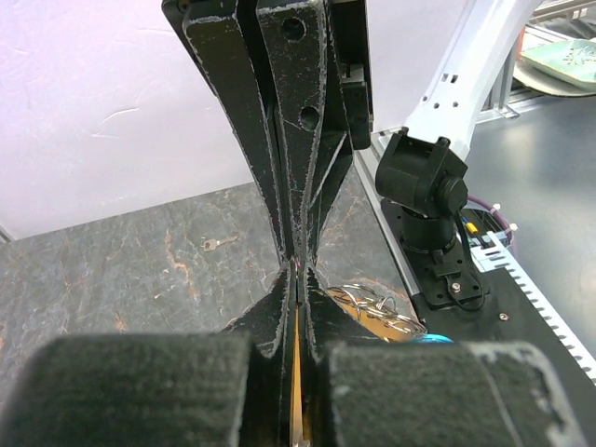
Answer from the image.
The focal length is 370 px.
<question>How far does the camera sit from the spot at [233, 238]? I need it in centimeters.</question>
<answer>56 centimeters</answer>
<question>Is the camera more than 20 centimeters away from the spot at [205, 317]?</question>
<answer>yes</answer>
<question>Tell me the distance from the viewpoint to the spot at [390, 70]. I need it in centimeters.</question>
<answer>64 centimeters</answer>
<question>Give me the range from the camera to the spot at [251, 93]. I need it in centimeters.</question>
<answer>14 centimeters</answer>
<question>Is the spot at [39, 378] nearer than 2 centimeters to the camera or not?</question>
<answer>no</answer>
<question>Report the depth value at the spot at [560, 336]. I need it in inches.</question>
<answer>14 inches</answer>
